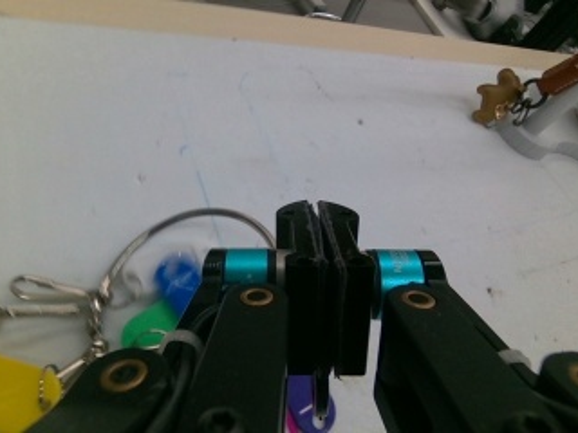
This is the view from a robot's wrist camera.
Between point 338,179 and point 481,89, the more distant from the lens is point 481,89.
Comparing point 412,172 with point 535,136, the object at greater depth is point 535,136.
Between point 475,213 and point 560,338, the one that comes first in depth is point 560,338.
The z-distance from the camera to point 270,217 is 23.1 centimetres.
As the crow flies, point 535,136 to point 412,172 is 16.7 centimetres.
